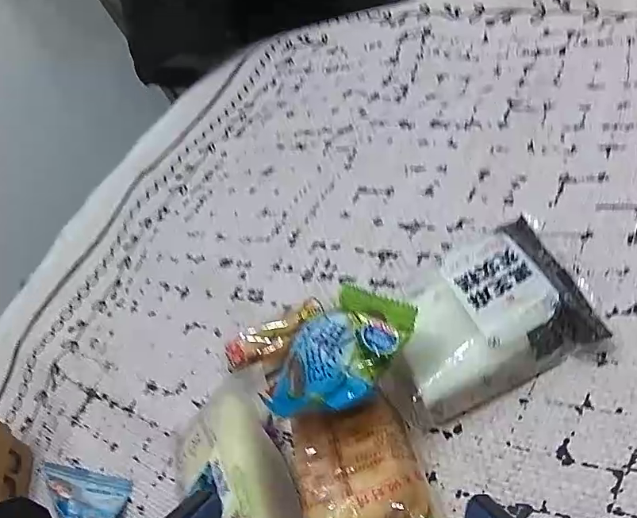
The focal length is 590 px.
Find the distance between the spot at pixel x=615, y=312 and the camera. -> I'd say 19 centimeters.
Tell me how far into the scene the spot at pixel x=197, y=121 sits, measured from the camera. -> Close to 51 centimeters.
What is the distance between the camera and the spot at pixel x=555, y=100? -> It's about 30 centimeters away.
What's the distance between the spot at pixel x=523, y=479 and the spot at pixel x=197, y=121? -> About 43 centimeters.
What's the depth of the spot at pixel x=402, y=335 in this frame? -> 19 centimeters from the camera.
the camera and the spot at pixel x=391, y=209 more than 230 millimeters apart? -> yep
